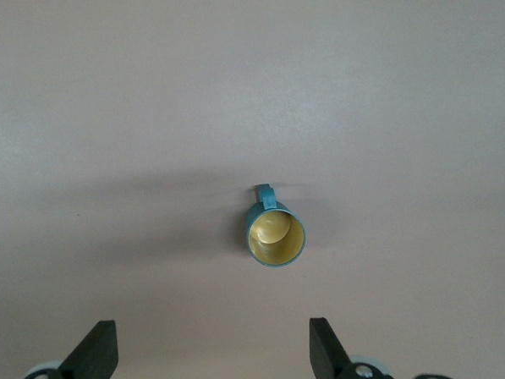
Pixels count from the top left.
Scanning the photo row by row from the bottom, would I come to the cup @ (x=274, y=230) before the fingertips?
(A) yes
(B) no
(B) no
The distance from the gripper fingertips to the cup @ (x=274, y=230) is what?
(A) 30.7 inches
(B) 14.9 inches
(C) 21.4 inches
(B) 14.9 inches
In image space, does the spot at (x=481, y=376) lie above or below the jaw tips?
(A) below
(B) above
(A) below
